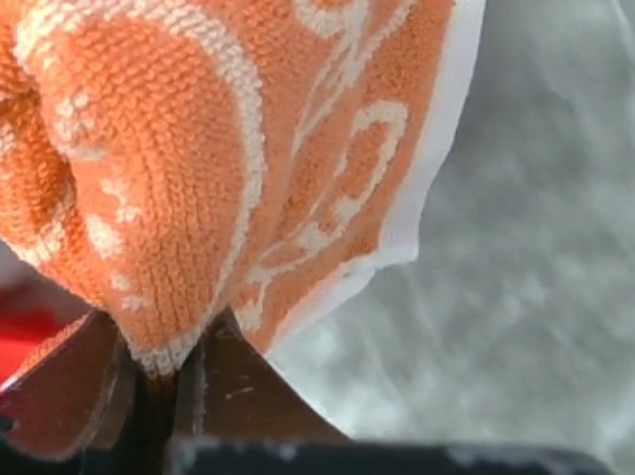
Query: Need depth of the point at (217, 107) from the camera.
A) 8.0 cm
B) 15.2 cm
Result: A)
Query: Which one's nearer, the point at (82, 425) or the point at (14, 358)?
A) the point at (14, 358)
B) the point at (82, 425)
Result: B)
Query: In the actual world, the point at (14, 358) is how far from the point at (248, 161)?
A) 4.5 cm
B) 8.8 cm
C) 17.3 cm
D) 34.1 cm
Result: C)
